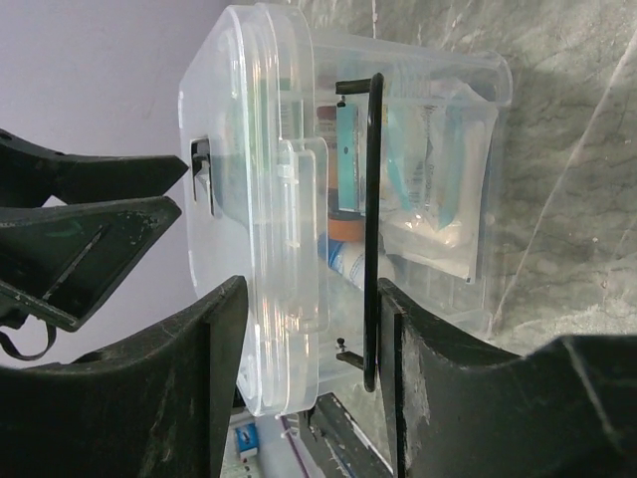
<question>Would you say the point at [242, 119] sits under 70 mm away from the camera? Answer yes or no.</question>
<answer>no</answer>
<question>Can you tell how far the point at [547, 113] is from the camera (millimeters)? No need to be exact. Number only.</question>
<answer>171</answer>
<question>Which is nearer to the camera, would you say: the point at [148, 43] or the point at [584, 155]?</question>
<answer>point at [584, 155]</answer>
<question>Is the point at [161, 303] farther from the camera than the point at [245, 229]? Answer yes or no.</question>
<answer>yes</answer>
